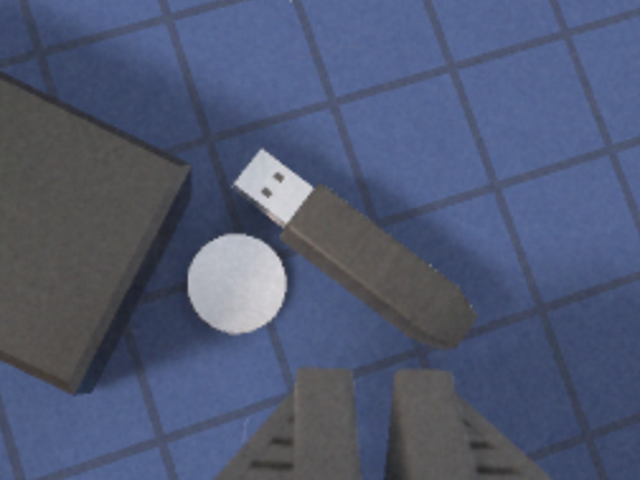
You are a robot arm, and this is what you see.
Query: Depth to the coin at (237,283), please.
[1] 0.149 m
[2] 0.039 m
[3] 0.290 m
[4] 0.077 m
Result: 1
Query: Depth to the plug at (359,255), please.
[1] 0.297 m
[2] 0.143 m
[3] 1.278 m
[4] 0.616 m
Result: 2
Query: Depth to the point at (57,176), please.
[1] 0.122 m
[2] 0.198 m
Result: 1
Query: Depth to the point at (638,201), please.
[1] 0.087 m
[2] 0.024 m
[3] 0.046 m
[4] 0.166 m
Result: 4
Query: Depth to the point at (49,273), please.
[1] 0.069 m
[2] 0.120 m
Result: 2
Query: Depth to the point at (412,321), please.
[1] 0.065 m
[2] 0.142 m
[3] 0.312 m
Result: 2
